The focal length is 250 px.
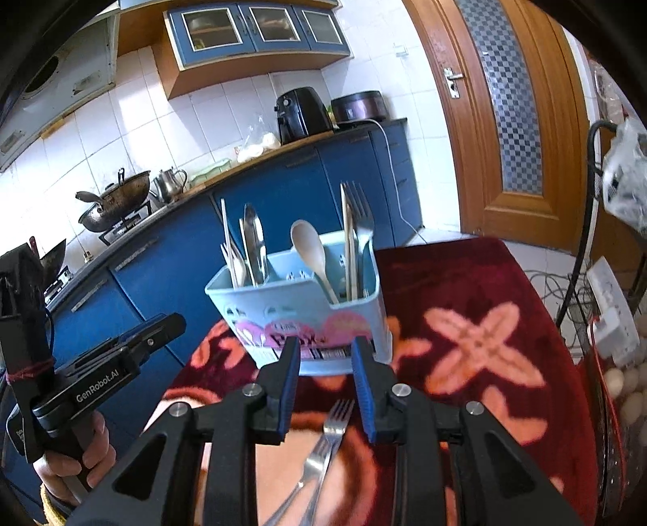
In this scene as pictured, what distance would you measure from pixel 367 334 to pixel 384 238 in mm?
1169

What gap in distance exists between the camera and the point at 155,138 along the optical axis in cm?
82.7

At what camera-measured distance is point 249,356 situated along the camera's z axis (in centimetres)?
36.2

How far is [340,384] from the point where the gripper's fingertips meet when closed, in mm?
166

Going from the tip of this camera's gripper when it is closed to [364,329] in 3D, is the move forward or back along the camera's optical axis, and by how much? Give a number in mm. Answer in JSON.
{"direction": "forward", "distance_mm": 117}

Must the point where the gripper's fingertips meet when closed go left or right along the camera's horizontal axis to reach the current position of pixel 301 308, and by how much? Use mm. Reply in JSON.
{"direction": "left", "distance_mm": 24}

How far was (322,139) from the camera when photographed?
876mm

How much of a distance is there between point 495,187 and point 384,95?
0.880 metres

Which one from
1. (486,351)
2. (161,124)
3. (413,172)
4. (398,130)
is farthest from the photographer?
(413,172)

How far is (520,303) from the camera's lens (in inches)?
10.39

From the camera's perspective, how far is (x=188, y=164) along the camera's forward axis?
3.236 ft

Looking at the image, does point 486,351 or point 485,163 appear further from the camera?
point 485,163

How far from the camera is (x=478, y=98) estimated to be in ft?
2.718

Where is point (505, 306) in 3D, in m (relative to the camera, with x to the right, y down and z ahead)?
(0.248, 0.036, 0.273)

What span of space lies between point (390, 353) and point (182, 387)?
1.046 feet

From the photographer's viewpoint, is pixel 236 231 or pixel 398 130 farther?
pixel 398 130

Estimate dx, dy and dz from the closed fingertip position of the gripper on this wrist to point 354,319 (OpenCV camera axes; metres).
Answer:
(0.028, 0.002, 0.109)

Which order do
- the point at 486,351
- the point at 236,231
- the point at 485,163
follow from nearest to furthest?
the point at 486,351
the point at 236,231
the point at 485,163

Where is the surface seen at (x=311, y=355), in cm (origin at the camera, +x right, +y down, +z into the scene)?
(-1.5, 8.7, 27.9)

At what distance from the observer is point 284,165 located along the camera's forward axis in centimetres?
81.2

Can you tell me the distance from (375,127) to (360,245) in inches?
45.12

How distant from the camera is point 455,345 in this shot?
260mm

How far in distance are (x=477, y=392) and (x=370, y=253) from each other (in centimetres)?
18.3

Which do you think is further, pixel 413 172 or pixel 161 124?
pixel 413 172

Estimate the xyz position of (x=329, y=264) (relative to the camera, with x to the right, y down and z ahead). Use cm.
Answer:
(0.6, -1.8, 27.5)

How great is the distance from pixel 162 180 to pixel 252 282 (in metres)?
0.919

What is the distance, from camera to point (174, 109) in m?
0.835
